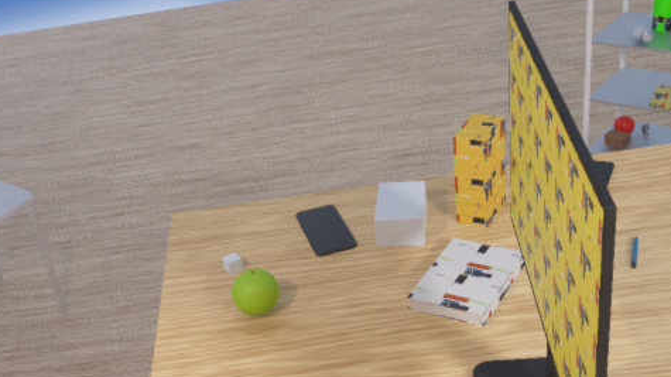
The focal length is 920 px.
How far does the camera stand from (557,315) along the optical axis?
105.0 cm

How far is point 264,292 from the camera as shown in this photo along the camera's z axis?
1460 mm

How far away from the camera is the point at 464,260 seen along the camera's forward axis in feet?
5.04

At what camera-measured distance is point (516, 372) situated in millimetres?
1303

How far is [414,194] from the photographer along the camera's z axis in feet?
5.50

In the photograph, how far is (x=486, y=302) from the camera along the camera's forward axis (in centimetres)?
143.0

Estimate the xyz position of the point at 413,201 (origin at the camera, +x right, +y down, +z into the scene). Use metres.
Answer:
(0.137, 0.023, 1.656)

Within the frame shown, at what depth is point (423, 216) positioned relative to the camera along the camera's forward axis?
1.61 m

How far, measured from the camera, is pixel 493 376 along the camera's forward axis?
51.16 inches

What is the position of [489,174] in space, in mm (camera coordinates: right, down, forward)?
(264, -24, 1618)

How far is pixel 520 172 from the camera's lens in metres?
1.25

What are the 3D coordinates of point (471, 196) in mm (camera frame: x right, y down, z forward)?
(237, 15, 1643)
